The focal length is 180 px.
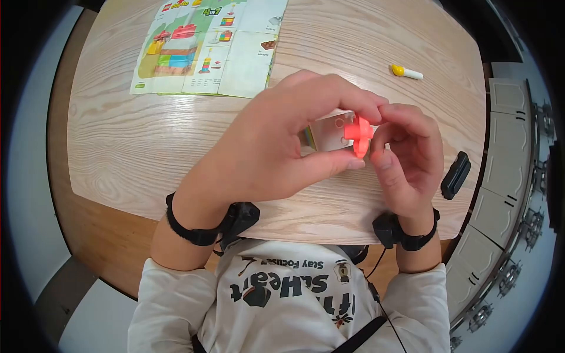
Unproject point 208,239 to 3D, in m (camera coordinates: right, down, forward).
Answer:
(-0.087, 0.060, 0.187)

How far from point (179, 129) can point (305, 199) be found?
21.0cm

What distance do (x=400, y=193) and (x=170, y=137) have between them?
0.292m

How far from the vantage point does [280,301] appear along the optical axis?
204 millimetres

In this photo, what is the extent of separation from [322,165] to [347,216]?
0.571ft

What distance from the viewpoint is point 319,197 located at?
260 mm

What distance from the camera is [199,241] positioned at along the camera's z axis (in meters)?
0.181

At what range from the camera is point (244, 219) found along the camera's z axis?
0.204 m

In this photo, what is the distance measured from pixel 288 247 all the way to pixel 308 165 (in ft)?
0.754

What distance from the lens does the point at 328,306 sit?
21.6 centimetres

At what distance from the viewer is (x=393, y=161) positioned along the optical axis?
121 millimetres

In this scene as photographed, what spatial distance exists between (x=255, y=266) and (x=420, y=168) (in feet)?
0.809

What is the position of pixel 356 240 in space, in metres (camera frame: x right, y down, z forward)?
(0.125, 0.095, 0.292)

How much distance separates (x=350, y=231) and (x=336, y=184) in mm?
89

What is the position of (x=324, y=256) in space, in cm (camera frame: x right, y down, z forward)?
(7.1, 12.6, 30.7)

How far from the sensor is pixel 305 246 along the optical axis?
31.9cm

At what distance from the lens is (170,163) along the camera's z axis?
9.03 inches

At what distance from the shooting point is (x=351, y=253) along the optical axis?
0.424 m
